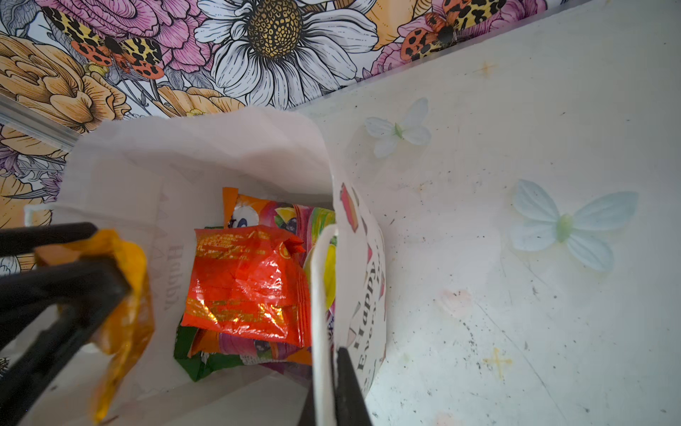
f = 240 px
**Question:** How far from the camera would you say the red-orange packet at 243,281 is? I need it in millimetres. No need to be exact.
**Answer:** 161 millimetres.

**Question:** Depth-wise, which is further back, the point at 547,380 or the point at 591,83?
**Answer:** The point at 591,83.

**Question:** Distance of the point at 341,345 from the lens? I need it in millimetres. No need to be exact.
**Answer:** 94 millimetres.

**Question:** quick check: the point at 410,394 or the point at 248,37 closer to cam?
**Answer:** The point at 410,394.

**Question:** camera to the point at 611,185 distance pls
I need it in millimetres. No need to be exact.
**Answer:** 257 millimetres.

